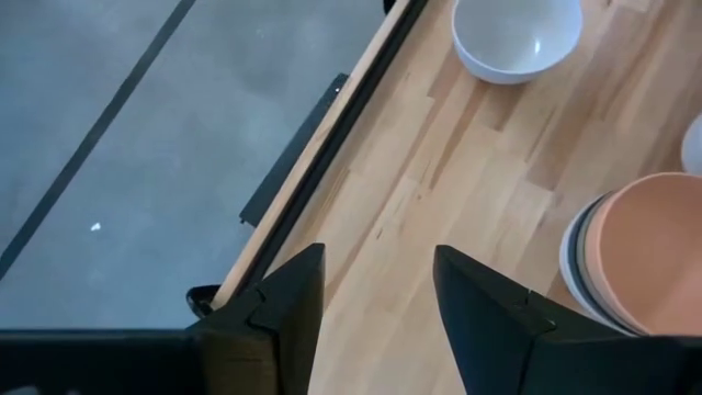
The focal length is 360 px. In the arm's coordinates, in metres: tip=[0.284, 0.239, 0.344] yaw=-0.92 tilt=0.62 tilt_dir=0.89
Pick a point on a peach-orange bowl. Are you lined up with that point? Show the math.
Peach-orange bowl: pixel (644, 230)
Going straight down, the gripper lands at: (408, 284)
Offset right in the picture ≈ 0.214 m
Offset up in the picture ≈ 0.043 m
Picture right, in the arm's axes = (cos(yaw), sin(yaw)) = (cos(-0.92), sin(-0.92)) = (0.606, -0.796)
Picture up, in the arm's axes = (-sin(yaw), cos(yaw)) = (0.796, 0.606)
Move = offset right × picture right + offset up × picture up = 0.214 × (0.606, -0.796) + 0.043 × (0.796, 0.606) = (0.164, -0.144) m
Target = tip + move = (0.284, 0.239) + (0.164, -0.144) = (0.448, 0.095) m
Distance to move = √(0.164² + (-0.144)²) = 0.218 m
Lined up (within 0.02 m)? 0.218 ≥ 0.02, so no
